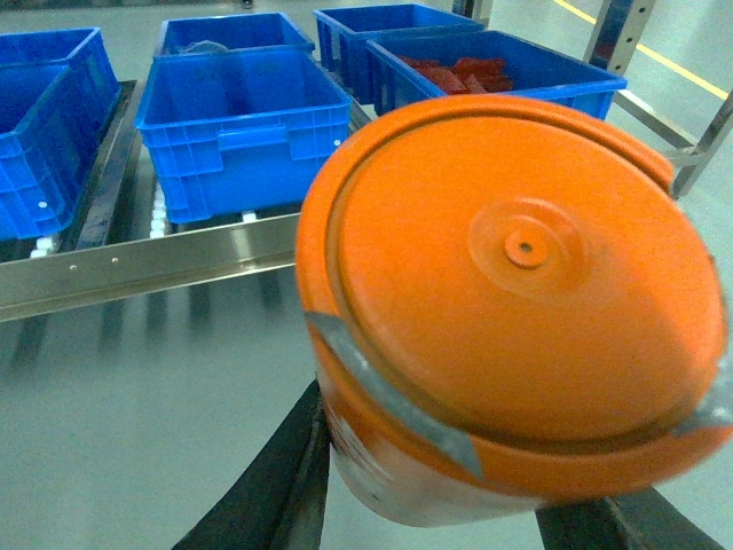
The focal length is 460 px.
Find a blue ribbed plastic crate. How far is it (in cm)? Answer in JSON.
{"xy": [241, 128], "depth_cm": 67.2}
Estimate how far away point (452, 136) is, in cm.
6.5
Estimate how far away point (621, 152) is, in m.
0.066
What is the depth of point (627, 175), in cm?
6.6
